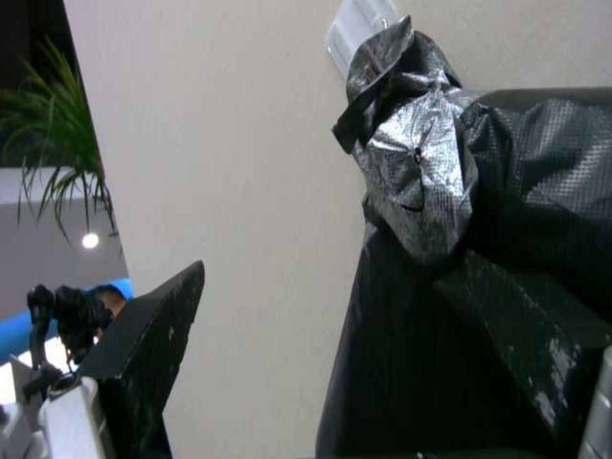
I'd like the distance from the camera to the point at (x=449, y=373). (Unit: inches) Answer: around 4.5 inches
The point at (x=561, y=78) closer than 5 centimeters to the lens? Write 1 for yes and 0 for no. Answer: 0
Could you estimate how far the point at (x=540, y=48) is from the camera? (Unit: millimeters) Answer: around 125 millimeters
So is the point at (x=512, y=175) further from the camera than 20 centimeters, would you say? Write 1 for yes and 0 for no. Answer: 0
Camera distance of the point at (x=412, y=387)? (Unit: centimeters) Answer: around 12.4 centimeters
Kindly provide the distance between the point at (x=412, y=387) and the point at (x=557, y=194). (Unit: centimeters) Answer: around 7.3 centimeters
